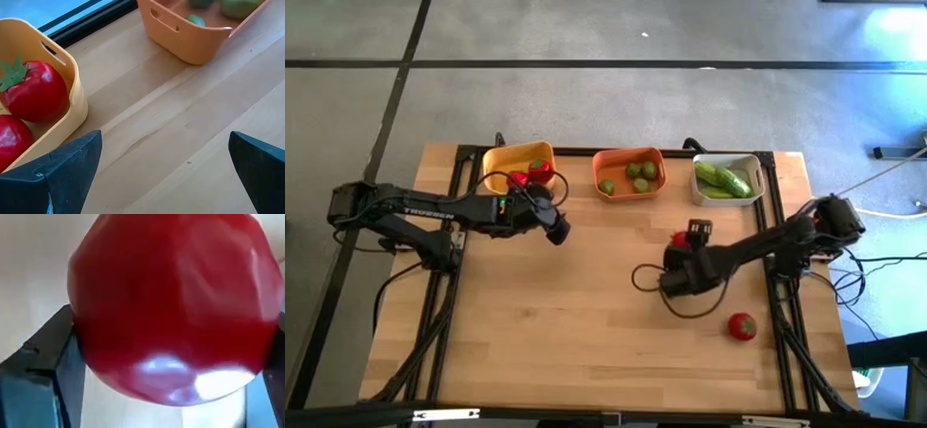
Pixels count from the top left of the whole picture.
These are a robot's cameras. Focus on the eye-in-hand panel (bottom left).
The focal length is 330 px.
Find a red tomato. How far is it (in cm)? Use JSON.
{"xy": [175, 296], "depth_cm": 7.4}
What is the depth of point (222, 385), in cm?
8.3
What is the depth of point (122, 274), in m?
0.078
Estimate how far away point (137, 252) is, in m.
0.077
